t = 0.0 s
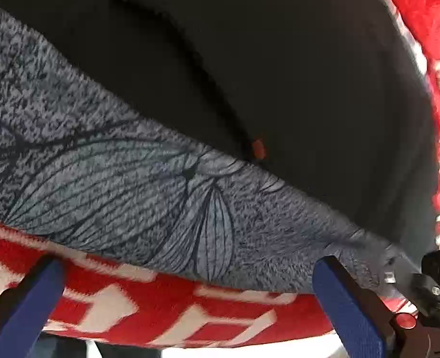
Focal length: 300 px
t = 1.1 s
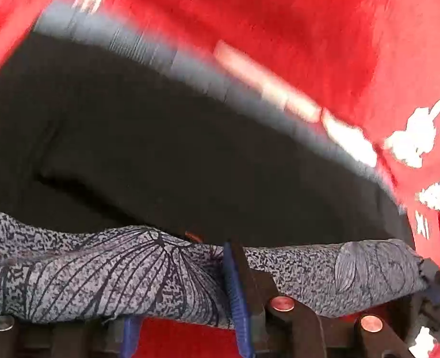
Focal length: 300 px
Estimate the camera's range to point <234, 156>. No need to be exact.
11 inches
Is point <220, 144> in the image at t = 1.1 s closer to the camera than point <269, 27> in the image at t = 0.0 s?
no
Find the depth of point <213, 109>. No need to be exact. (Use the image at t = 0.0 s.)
5 inches
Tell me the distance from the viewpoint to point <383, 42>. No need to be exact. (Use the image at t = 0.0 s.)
9 inches
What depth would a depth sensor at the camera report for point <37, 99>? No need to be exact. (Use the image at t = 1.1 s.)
7 inches
